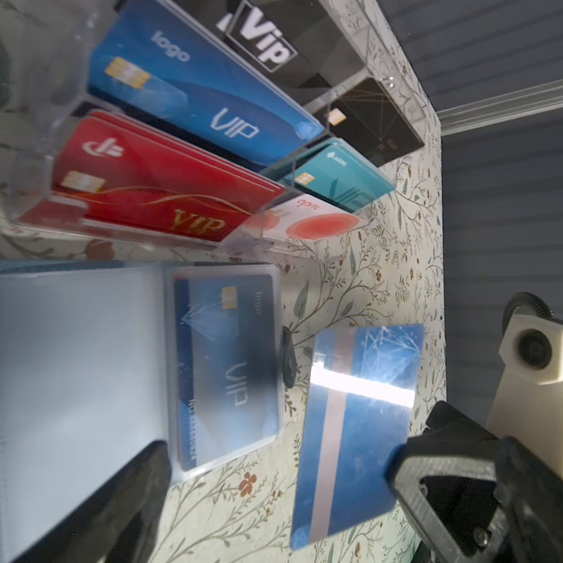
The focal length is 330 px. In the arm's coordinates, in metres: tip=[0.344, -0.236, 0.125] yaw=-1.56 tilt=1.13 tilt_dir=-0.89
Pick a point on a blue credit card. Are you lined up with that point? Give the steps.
Blue credit card: at (158, 65)
Where the gripper would land, going straight down: (138, 412)
Gap right in the image ≈ -0.030 m (measured in the arm's xy plane; from this camera angle, the point appears right of the landing spot)
Gap up in the image ≈ 0.114 m
Image right, in the arm's axes = (cos(yaw), sin(yaw)) = (cos(-1.56), sin(-1.56)) = (0.011, -1.000)
Image up, in the arm's axes = (-sin(yaw), cos(yaw)) = (1.000, 0.011)
Move = gap right × image right + gap up × image up = -0.030 × (0.011, -1.000) + 0.114 × (1.000, 0.011) = (0.114, 0.031) m
Target = tip + move = (0.344, -0.236) + (0.114, 0.031) = (0.458, -0.205) m
Distance to move = √(0.114² + 0.031²) = 0.118 m
Lined up (within 0.02 m)? 0.118 ≥ 0.02, so no
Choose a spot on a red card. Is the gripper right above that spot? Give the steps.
Red card: at (145, 184)
Where the gripper would land, going straight down: (138, 412)
Gap right in the image ≈ -0.016 m (measured in the arm's xy plane; from this camera angle, the point appears right of the landing spot)
Gap up in the image ≈ 0.086 m
Image right, in the arm's axes = (cos(yaw), sin(yaw)) = (cos(-1.56), sin(-1.56)) = (0.011, -1.000)
Image up, in the arm's axes = (-sin(yaw), cos(yaw)) = (1.000, 0.011)
Move = gap right × image right + gap up × image up = -0.016 × (0.011, -1.000) + 0.086 × (1.000, 0.011) = (0.086, 0.017) m
Target = tip + move = (0.344, -0.236) + (0.086, 0.017) = (0.430, -0.219) m
Distance to move = √(0.086² + 0.017²) = 0.088 m
Lined up (within 0.02 m)? 0.088 ≥ 0.02, so no
